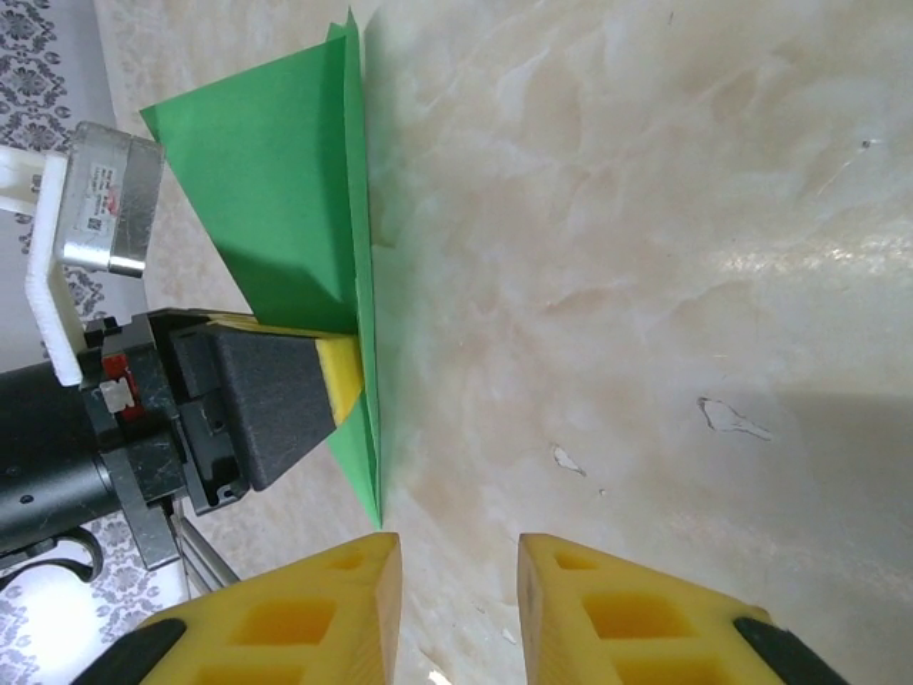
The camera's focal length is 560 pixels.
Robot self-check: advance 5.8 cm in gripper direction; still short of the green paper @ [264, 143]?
yes
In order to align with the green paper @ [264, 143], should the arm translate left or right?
Horizontally, the green paper @ [264, 143] is offset from the gripper to the left.
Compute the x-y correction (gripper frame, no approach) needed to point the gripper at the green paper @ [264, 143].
The in-plane displacement from the gripper axis to the green paper @ [264, 143] amounts to 6.9 cm left and 5.1 cm up.
